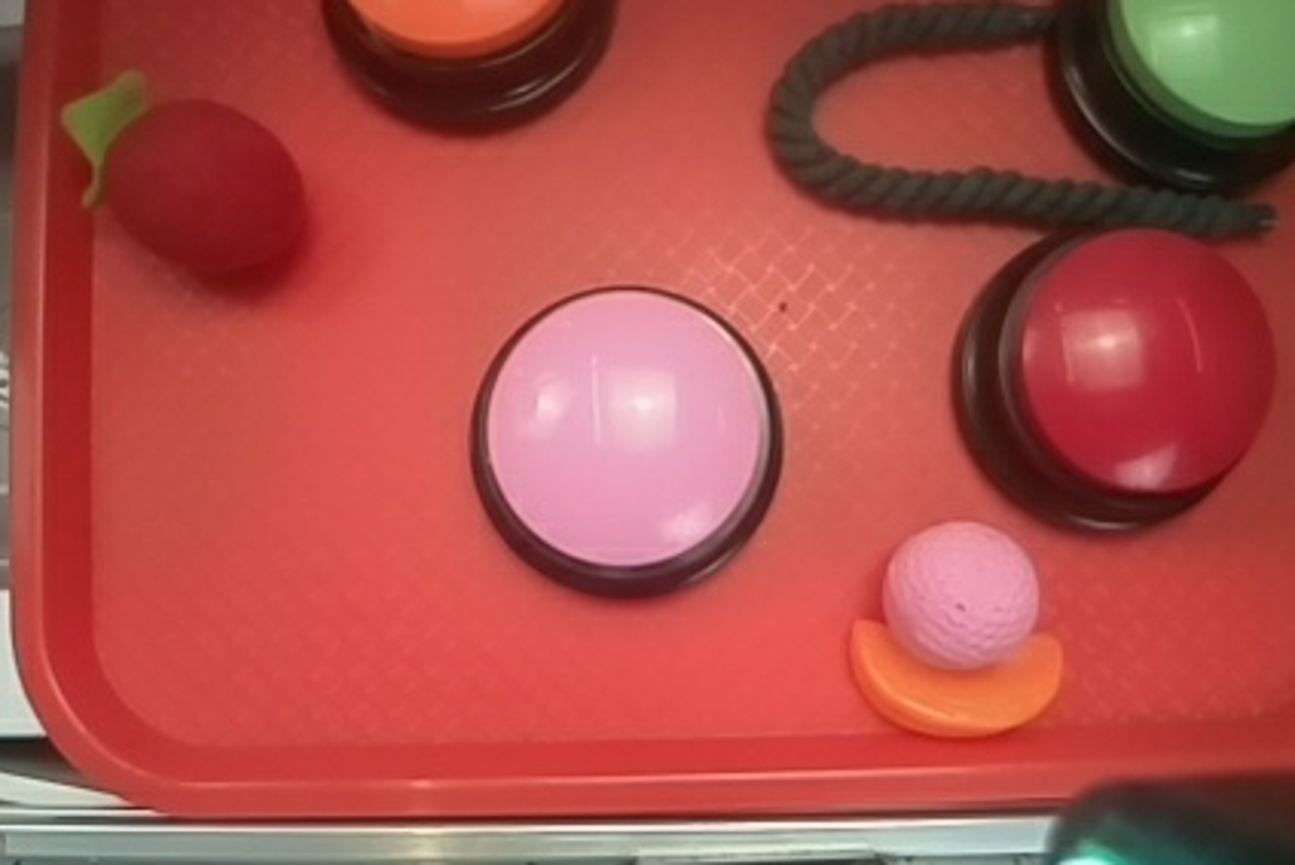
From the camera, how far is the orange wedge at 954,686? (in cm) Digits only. 27.2
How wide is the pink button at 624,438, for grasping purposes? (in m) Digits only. 0.077
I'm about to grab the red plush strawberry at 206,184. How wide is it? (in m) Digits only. 0.043
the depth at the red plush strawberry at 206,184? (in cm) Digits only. 26.0
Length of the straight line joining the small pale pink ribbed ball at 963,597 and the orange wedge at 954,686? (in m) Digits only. 0.031
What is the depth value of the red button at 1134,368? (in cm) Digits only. 25.4
